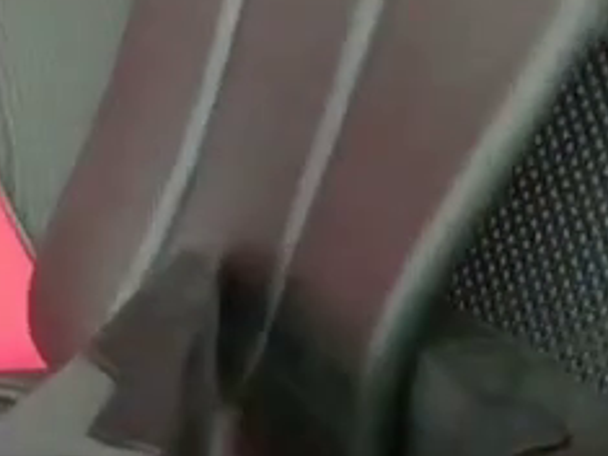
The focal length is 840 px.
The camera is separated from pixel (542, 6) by 0.081 m.
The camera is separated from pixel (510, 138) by 0.082 m.
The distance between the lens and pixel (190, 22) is 0.119 m.
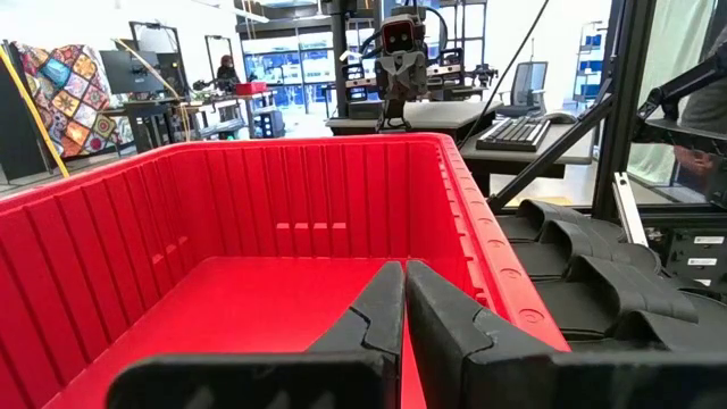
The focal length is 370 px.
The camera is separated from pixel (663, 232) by 0.739 m.
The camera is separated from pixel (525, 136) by 1.171 m.
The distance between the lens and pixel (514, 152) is 1.094 m.
